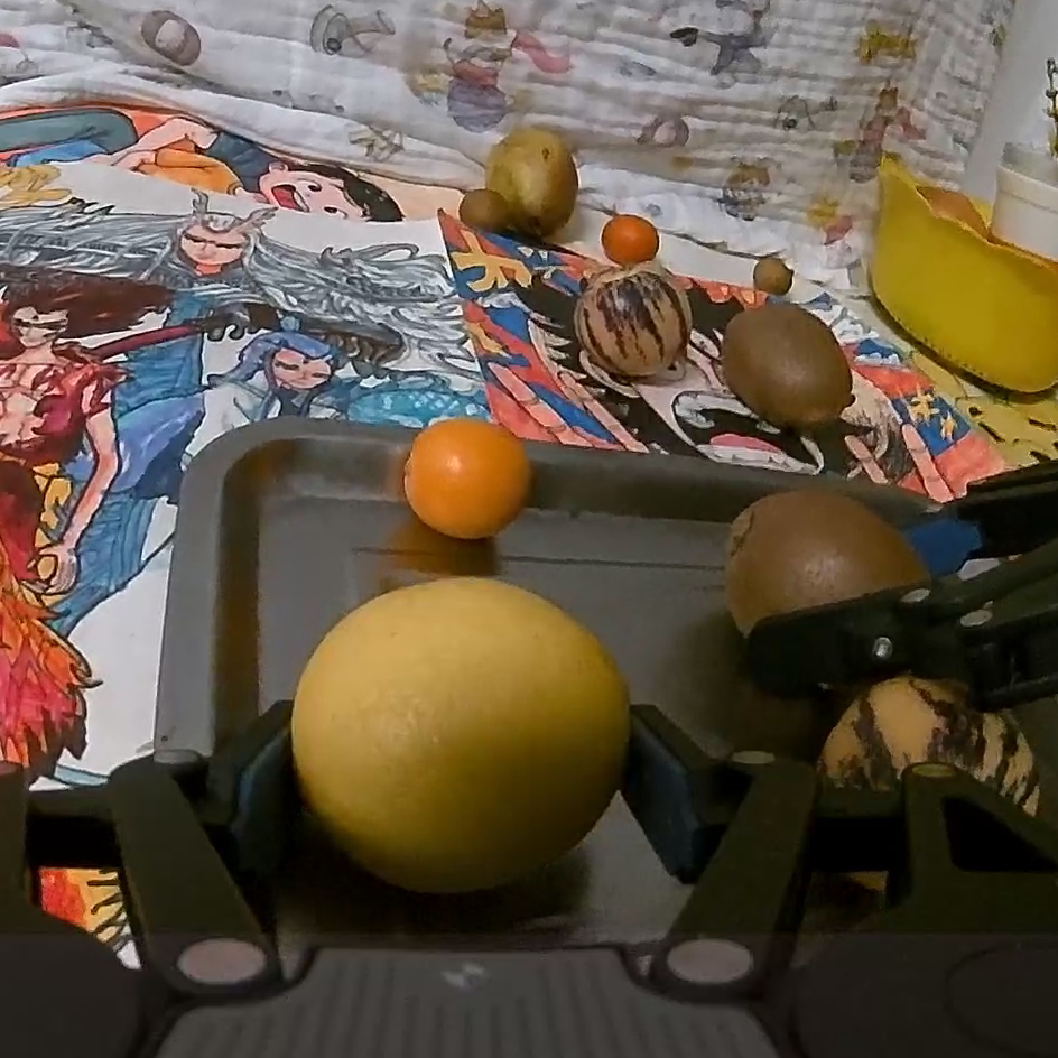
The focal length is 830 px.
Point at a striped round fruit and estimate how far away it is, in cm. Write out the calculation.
Location: (636, 319)
Opposite edges: (574, 321), (690, 321)
Size in the image = 690 - 574 = 116 px
True size ~ 4.8 cm
Distance = focal length * true size / size in the image = 830 * 4.8 / 116 = 34.3 cm
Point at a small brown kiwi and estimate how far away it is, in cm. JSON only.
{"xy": [785, 365], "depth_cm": 33.9}
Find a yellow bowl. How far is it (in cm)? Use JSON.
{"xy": [965, 295], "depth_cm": 45.5}
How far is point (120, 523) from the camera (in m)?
0.207
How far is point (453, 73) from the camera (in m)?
0.437
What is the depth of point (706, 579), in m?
0.254
